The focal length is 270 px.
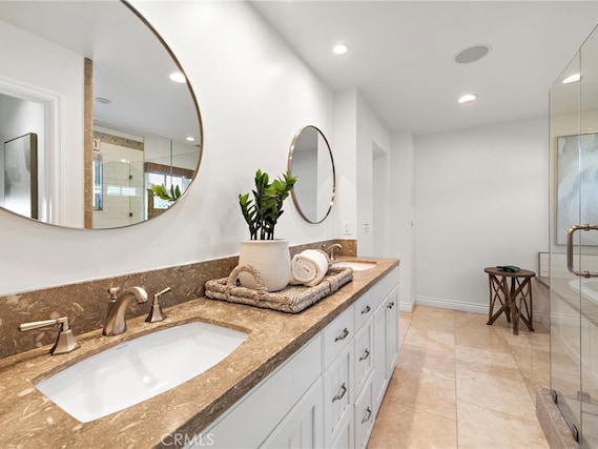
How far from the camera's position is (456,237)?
345 centimetres

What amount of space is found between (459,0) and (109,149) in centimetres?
180

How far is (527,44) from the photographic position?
172 centimetres

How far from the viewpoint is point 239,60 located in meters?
1.39

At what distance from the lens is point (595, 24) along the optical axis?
4.98 ft

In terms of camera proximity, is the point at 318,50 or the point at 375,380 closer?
the point at 375,380

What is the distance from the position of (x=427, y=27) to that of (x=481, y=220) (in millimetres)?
2549

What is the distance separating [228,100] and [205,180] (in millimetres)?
432

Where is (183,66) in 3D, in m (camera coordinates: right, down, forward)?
(-0.46, -0.63, 1.12)

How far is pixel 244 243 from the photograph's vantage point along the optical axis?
1144 mm

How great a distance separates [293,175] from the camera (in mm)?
1817

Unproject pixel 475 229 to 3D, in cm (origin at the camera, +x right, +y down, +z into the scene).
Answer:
(224, 7, 334)

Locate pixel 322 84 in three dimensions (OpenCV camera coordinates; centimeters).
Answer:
(20, -114, 223)

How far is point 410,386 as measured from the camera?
192cm

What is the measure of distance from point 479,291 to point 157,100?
151 inches

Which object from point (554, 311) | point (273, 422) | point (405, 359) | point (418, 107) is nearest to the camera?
point (273, 422)

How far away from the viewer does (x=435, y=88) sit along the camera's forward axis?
7.70 feet

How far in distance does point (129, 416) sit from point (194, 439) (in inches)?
4.3

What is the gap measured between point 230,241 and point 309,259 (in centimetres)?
38

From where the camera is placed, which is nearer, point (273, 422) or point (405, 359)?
point (273, 422)

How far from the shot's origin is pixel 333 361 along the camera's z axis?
3.23 feet

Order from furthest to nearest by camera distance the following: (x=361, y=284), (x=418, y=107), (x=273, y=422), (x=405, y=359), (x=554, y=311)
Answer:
(x=418, y=107)
(x=405, y=359)
(x=554, y=311)
(x=361, y=284)
(x=273, y=422)
